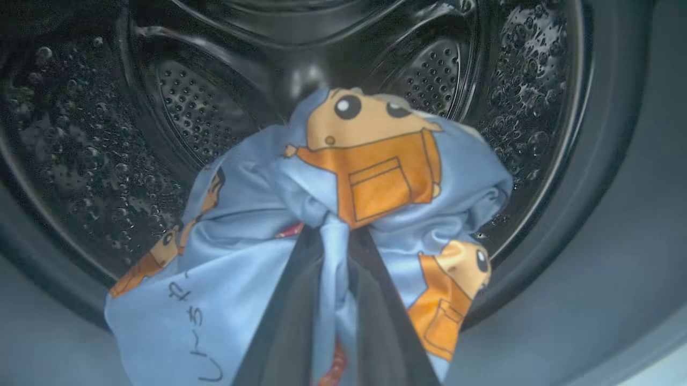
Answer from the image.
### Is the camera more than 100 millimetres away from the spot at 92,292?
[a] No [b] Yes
[b]

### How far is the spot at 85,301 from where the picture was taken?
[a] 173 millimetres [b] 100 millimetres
[a]

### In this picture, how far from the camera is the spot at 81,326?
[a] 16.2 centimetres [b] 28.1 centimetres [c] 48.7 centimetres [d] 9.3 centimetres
[a]

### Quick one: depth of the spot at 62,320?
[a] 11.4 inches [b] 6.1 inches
[b]

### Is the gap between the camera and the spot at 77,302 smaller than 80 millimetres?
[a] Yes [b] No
[b]

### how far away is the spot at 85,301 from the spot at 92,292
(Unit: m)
0.007 metres

